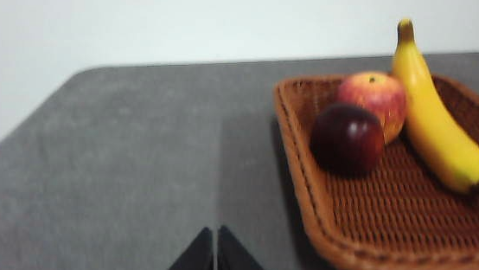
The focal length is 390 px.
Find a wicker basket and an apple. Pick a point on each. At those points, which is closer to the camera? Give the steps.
Wicker basket: at (402, 238), depth ≈ 28.9 cm
Apple: at (373, 91), depth ≈ 36.4 cm
Comparison: 28.9 < 36.4
Answer: wicker basket
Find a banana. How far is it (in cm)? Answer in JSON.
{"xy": [450, 152], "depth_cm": 32.2}
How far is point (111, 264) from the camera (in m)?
0.291
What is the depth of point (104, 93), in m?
0.607
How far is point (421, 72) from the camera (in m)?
0.387
